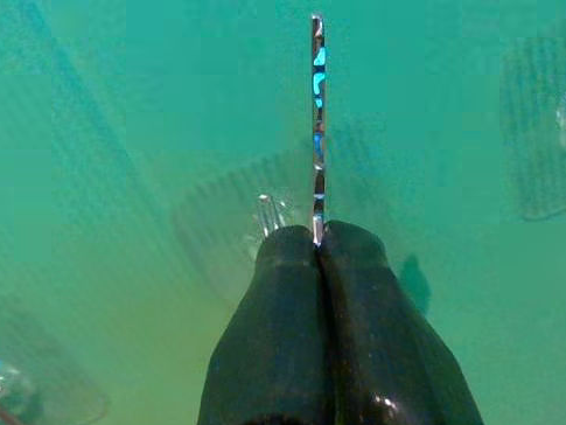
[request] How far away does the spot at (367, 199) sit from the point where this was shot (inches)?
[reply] 5.1in
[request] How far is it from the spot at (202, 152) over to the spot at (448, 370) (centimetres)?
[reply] 7.6cm
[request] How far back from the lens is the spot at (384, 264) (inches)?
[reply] 3.3in
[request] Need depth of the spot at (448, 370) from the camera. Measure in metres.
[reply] 0.064m
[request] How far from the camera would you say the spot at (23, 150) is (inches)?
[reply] 4.4in
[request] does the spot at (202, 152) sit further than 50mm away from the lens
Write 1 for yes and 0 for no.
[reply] 1
